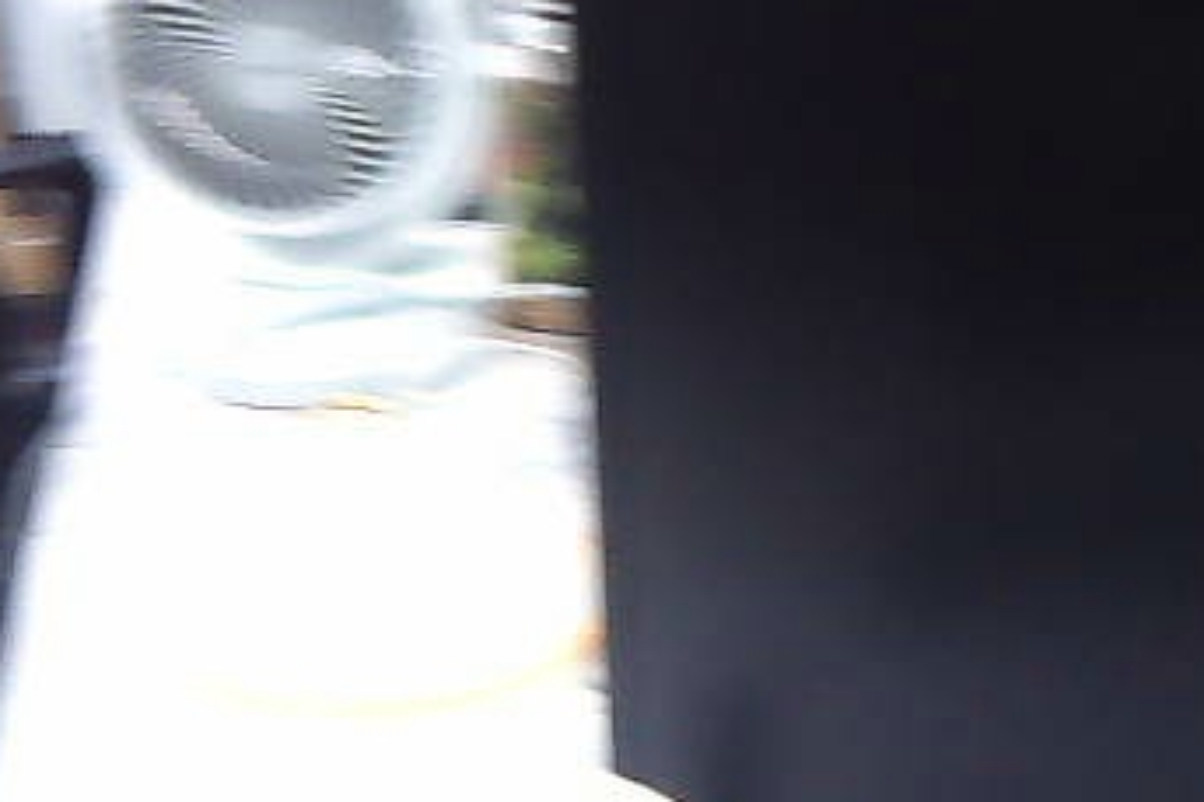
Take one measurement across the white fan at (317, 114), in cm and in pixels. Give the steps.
Actual size ≈ 21.2 cm
Opposite edges: (101, 117), (489, 112)
Size in the image = sqrt((489 - 101)^2 + (117 - 112)^2) = 388 px
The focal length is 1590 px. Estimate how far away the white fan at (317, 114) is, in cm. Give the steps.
Depth = focal length * actual size / size in the image = 1590 * 21.2 / 388 = 86.9 cm
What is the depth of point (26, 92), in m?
2.788
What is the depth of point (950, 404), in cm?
39.6
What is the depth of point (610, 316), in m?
0.460
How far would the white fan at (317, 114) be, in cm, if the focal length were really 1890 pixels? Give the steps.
Depth = focal length * actual size / size in the image = 1890 * 21.2 / 388 = 103.3 cm
